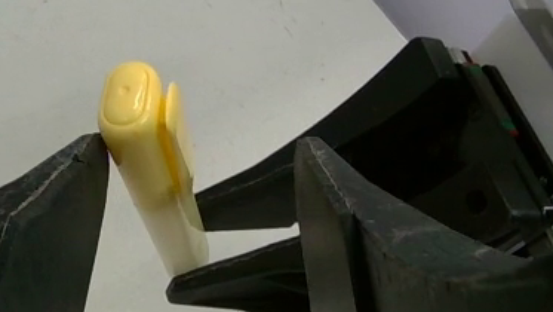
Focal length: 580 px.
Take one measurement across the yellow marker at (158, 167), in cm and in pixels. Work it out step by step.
Actual size ≈ 2.1 cm
Edges: (121, 175), (191, 160)
Apparent size = sqrt((191 - 121)^2 + (175 - 160)^2) = 72 px
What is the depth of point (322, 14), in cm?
73.4
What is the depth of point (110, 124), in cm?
14.5
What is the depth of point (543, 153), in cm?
17.7
